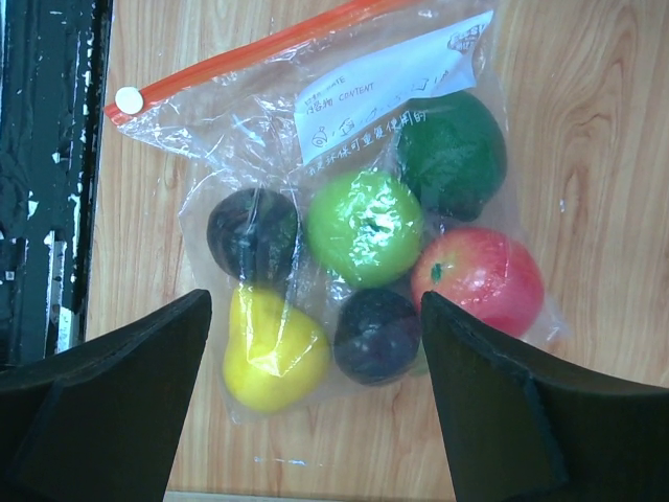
To increase the gap between the red apple and the dark green fruit at (x=254, y=225) by moving only the red apple, do I sweep it left or right in the image? Answer: right
If the robot grabbed at the view's centre and missed the red apple, which way should the next attempt move, left or right? Answer: right
